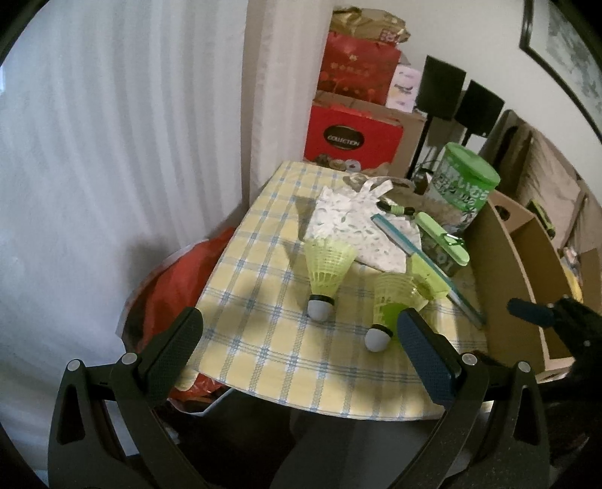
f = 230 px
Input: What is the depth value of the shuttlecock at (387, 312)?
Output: Looks like 21.0cm.
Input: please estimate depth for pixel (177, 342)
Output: It's roughly 7.7cm from the lens.
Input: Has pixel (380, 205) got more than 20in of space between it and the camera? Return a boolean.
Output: False
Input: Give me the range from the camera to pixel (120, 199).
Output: Depth: 26.9cm.
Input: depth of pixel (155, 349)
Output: I'd say 6.7cm.
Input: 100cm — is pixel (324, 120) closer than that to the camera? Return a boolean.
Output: True
